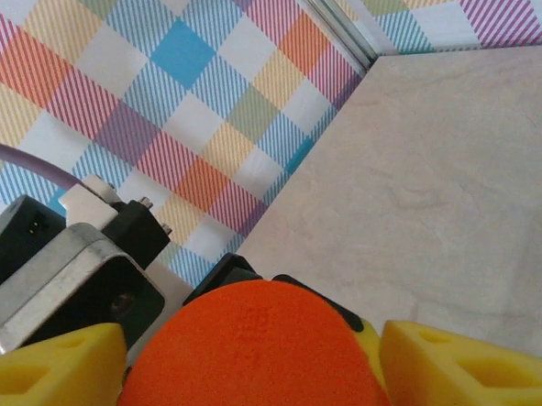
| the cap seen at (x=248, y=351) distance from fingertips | 26 mm |
